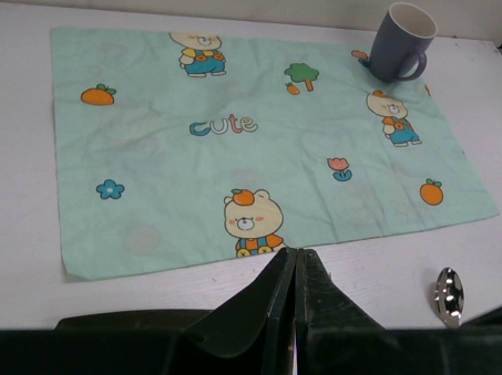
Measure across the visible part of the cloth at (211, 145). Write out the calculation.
Actual size ≈ 55.0 cm
Endpoints: (56, 154), (453, 132)
Apparent size = √((453 - 56)² + (154 - 132)²) = 398 px
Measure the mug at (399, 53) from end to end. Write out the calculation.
Actual size ≈ 12.0 cm
Endpoints: (390, 82), (415, 6)
Apparent size = √((415 - 390)² + (82 - 6)²) = 80 px
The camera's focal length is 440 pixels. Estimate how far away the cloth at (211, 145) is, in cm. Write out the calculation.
Depth = focal length · actual size / apparent size = 440 · 55.0 / 398 = 60.8 cm
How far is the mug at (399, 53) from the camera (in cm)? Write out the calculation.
Depth = focal length · actual size / apparent size = 440 · 12.0 / 80 = 66.0 cm
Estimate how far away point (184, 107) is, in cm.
54.6
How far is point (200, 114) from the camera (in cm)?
54.8
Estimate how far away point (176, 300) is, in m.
0.419
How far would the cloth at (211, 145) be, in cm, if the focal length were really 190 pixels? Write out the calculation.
Depth = focal length · actual size / apparent size = 190 · 55.0 / 398 = 26.3 cm
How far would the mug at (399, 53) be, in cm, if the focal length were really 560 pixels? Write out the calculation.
Depth = focal length · actual size / apparent size = 560 · 12.0 / 80 = 84.0 cm
